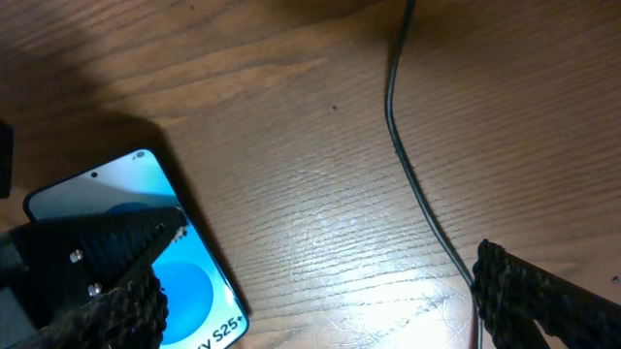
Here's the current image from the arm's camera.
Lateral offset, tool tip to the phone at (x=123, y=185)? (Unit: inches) 5 in left
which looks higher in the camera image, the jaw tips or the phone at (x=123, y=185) The phone at (x=123, y=185)
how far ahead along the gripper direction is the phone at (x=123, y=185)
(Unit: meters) Roughly 0.11 m
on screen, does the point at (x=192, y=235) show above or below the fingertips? Above
